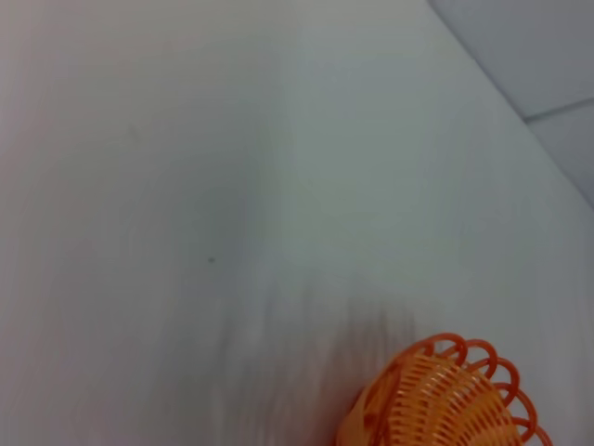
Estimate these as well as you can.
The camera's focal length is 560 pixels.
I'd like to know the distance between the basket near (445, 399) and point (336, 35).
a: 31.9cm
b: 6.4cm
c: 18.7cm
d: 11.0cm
c

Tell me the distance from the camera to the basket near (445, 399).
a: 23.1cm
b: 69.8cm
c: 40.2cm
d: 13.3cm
a

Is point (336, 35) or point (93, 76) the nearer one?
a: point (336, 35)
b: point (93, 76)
b

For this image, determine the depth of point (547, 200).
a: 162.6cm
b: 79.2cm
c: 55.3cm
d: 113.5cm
c

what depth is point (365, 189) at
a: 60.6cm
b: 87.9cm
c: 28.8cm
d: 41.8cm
c

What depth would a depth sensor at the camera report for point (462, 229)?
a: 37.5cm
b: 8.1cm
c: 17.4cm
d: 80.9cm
a

